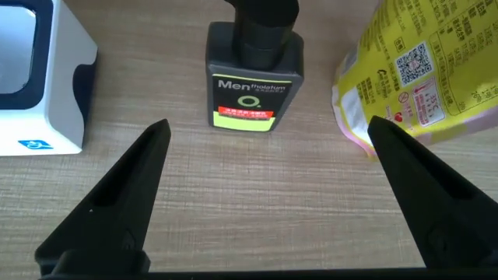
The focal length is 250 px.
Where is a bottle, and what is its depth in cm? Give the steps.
Position in the image: (254, 72)
Edge pixels: (206, 65), (303, 65)
Span in pixels = 303 − 206 = 97 px
Physical span ≈ 5.9 cm
Distance = focal length × physical span ÷ span in pixels = 250 × 5.9 ÷ 97 = 15.2 cm
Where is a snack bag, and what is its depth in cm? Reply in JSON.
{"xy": [417, 74], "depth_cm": 17.6}
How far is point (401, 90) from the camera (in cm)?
18.9
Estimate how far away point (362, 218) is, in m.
0.238
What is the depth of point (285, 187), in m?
0.237
